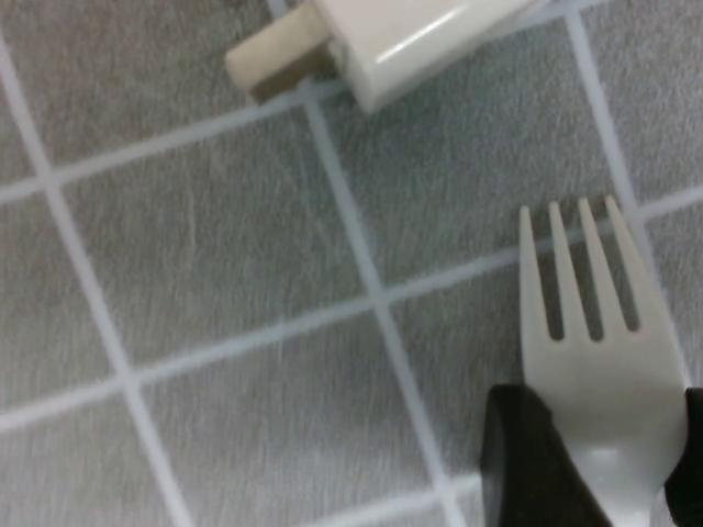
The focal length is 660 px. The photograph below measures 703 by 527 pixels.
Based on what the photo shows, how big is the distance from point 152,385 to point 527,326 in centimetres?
6.9

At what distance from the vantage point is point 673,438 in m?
0.108

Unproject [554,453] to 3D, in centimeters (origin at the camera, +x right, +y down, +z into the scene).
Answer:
(2.7, 2.4, 8.8)

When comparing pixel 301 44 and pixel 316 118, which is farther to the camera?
pixel 316 118

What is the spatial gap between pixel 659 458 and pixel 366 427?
0.050 metres

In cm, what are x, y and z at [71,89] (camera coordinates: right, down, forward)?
(-4.9, -3.3, 11.8)

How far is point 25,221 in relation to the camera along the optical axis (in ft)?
0.393

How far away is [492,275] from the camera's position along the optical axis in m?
0.123

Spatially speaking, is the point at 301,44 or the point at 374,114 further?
the point at 374,114

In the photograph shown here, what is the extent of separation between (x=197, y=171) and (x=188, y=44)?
2.2cm

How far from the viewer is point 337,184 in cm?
12.1

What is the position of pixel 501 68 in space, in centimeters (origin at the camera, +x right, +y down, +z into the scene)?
(2.8, -3.7, 12.0)

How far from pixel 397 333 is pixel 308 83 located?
0.048 metres

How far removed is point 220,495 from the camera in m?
0.126

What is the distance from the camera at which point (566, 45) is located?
120 mm

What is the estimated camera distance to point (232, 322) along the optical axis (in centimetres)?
12.3

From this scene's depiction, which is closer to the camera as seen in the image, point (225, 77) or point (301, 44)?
point (301, 44)

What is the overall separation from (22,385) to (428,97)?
0.298ft

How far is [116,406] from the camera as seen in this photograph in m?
0.123

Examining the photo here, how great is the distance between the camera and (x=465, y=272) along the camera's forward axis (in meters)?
0.123
